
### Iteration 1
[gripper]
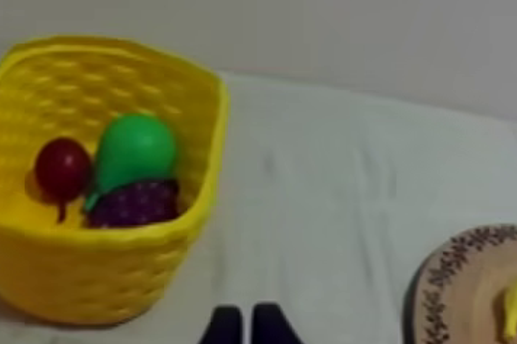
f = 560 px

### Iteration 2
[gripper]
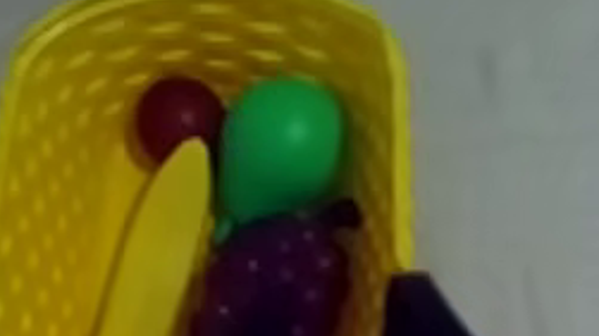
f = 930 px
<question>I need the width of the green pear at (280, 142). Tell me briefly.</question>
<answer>Just about 6.3 centimetres.</answer>
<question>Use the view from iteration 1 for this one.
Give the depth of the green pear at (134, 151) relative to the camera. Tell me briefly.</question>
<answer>The depth is 43.1 centimetres.</answer>
